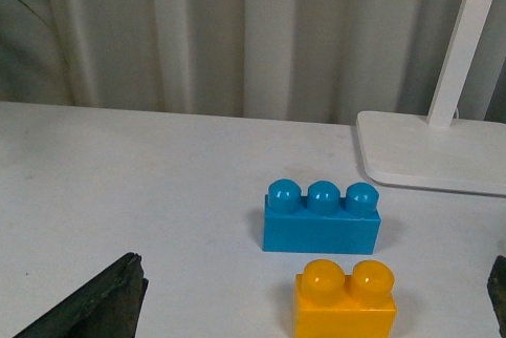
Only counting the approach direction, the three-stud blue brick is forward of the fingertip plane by 8.1 inches.
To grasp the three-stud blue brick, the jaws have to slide right.
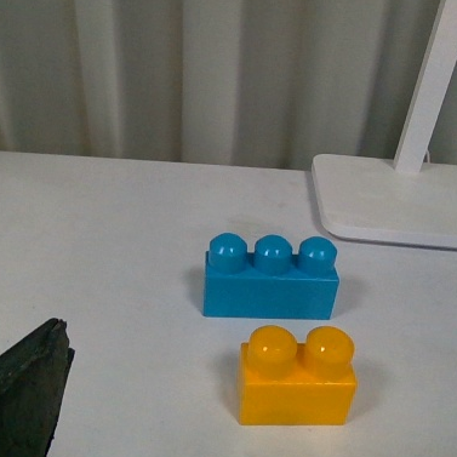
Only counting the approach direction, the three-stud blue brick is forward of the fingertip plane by 8.1 inches.
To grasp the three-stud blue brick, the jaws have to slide right.
